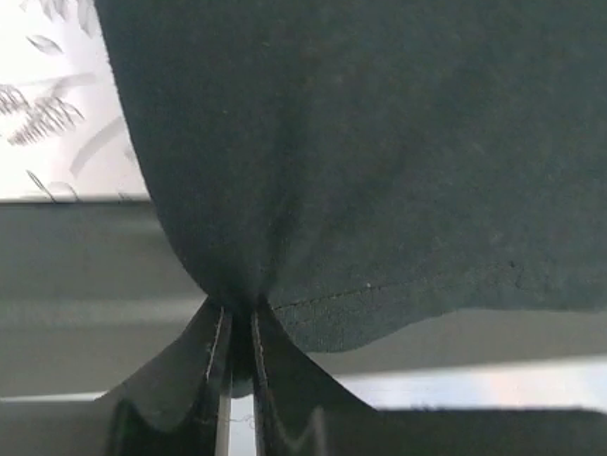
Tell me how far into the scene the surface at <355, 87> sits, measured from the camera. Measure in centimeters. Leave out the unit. 12.6
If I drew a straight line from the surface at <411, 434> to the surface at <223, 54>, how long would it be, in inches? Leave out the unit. 3.8
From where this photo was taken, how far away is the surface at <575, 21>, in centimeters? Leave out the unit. 12.4
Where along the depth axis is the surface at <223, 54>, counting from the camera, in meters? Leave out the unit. 0.115
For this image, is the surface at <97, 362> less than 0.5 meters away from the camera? yes
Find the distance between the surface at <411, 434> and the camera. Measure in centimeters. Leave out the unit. 3.5
